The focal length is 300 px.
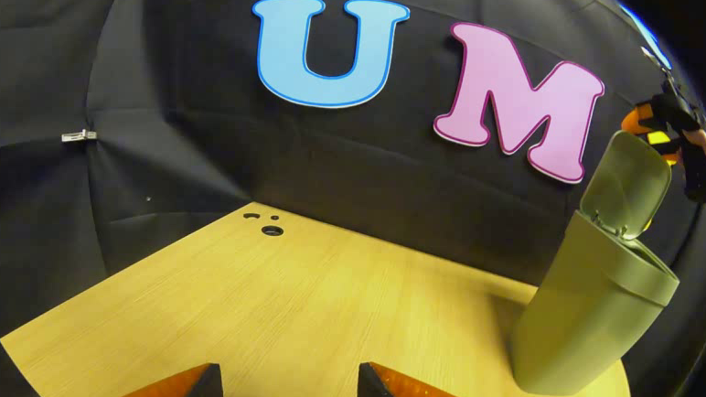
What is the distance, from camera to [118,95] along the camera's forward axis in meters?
0.542

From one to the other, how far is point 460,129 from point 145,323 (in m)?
0.676

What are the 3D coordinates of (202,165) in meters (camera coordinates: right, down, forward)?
(-0.405, -0.116, 0.735)

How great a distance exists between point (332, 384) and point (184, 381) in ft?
0.866

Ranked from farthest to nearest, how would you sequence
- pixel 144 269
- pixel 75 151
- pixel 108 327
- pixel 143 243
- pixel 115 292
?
pixel 143 243
pixel 75 151
pixel 144 269
pixel 115 292
pixel 108 327

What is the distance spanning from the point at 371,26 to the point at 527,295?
79.2cm

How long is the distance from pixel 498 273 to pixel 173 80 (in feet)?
3.380

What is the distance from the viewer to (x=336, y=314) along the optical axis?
0.447 metres

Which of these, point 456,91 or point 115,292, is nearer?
point 115,292

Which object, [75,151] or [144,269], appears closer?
[144,269]

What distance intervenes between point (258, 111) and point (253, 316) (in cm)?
52.0

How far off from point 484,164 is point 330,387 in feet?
1.787

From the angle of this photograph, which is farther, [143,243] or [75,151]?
[143,243]

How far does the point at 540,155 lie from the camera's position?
1.727 feet

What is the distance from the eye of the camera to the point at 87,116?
487mm

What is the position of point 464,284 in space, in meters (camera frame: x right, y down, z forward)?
(0.267, 0.216, 0.632)

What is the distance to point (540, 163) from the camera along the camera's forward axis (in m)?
0.533

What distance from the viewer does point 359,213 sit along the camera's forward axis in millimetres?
736

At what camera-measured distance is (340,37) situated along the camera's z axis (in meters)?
0.542

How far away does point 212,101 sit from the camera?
2.146 ft

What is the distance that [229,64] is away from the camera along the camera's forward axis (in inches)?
23.75

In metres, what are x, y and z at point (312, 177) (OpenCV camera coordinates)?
(-0.098, -0.061, 0.721)

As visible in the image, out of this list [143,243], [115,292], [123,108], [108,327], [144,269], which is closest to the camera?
[108,327]
